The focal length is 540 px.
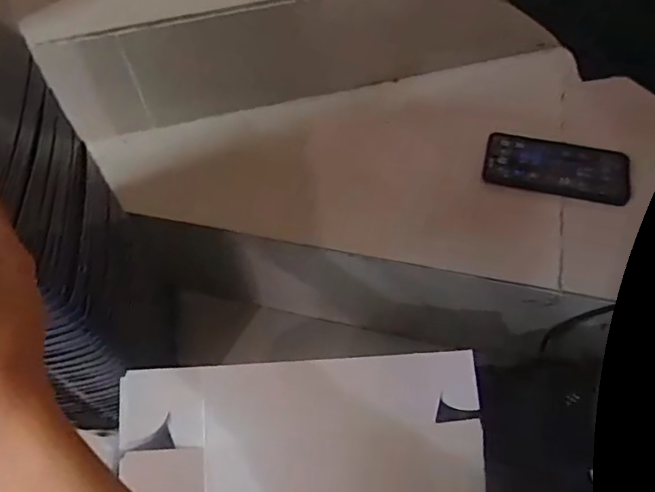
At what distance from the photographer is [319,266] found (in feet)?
2.024

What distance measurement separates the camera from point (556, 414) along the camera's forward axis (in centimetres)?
41.3

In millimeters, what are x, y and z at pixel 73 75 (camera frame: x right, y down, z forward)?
(-297, -200, 627)

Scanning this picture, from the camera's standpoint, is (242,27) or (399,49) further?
(399,49)

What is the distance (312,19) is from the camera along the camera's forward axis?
2.140ft

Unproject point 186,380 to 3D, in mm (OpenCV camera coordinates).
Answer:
(-106, 101, 403)

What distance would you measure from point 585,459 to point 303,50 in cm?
55.2

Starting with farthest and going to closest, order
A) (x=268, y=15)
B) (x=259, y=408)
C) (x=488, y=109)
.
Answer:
1. (x=488, y=109)
2. (x=268, y=15)
3. (x=259, y=408)

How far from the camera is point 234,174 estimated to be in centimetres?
65.8

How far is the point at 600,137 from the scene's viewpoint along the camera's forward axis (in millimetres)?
636

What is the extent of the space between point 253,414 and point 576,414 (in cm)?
24.6

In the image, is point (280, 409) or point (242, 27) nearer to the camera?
point (280, 409)

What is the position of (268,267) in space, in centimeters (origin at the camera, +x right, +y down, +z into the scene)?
(-7.1, 2.6, 65.1)

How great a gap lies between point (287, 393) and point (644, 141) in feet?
1.629

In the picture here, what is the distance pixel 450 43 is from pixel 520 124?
0.483 ft

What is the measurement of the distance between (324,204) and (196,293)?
0.738 feet

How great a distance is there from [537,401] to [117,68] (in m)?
0.577

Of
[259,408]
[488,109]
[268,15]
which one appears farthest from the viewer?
[488,109]

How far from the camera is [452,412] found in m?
0.451

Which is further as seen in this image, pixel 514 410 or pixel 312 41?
pixel 312 41

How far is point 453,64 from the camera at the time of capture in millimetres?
739

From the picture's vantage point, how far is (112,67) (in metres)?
0.638

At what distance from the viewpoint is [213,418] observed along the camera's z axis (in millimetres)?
404
